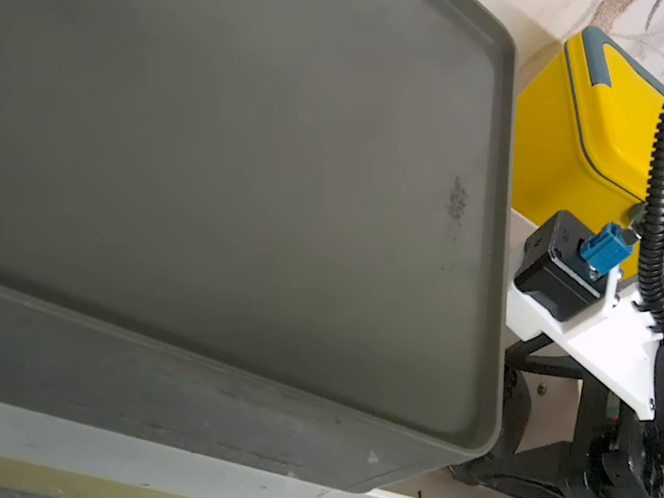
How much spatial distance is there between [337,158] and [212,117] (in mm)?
37

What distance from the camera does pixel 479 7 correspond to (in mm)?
239

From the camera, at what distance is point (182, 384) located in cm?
12.9

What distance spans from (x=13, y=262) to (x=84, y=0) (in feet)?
0.23

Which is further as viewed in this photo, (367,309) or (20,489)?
(20,489)

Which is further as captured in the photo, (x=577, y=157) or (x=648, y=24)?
(x=648, y=24)

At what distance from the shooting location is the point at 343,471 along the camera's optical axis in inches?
6.59

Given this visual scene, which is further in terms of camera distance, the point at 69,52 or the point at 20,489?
the point at 20,489

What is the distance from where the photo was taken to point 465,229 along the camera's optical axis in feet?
0.62

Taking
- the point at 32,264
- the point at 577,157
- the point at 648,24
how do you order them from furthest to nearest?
the point at 648,24
the point at 577,157
the point at 32,264

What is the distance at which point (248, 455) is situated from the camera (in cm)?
16.8

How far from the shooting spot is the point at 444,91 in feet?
0.71

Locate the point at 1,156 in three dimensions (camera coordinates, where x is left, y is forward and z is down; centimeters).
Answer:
(6.6, 13.3, -1.6)

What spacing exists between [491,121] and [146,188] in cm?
14.1

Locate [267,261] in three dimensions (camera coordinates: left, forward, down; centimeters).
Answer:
(1.5, 14.8, 0.4)

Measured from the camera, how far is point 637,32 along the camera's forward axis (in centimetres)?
61.6

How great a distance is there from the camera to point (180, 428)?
15.8 cm

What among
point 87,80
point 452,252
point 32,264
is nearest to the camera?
point 32,264

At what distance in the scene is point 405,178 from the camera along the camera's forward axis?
0.18 meters

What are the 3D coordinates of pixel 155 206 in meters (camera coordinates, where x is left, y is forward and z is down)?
(0.040, 0.142, -0.008)

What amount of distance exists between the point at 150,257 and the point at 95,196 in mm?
17

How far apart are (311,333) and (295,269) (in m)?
0.02

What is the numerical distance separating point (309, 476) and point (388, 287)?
0.227 ft
